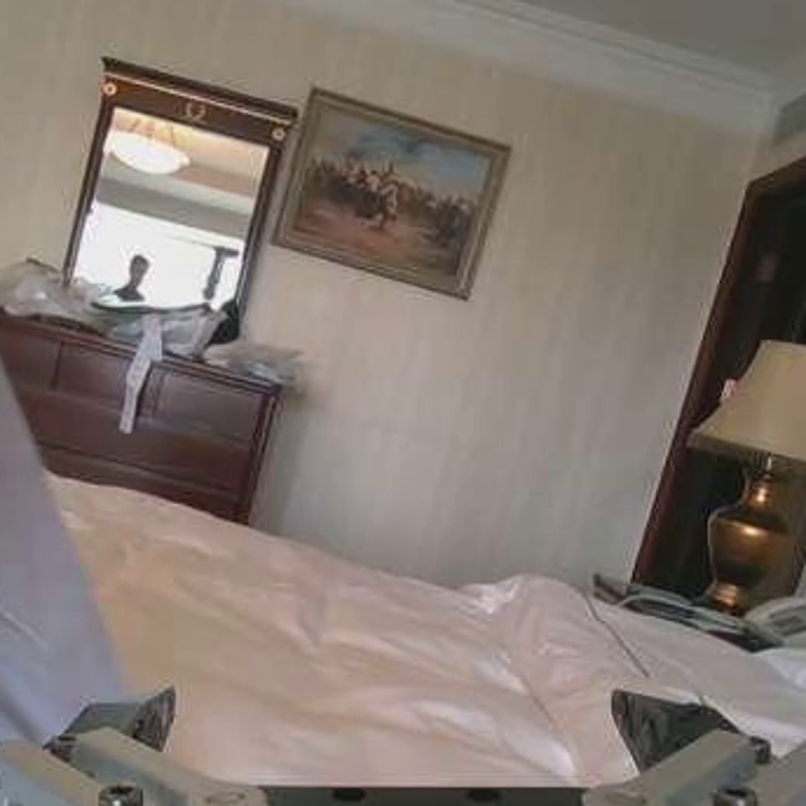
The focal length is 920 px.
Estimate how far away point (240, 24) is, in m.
3.528
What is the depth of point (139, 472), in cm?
322.7
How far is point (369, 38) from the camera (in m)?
3.552
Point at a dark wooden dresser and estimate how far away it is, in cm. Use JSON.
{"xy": [197, 444], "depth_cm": 322.3}
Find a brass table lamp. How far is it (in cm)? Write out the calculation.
Pixel: (786, 420)
Endpoints: (766, 343), (779, 565)
Apparent span = √((779 - 766)² + (565 - 343)²) = 222 px
Real span ≈ 59.5 cm
Distance from the camera = focal length × real span / apparent span = 920 × 59.5 / 222 = 246.6 cm
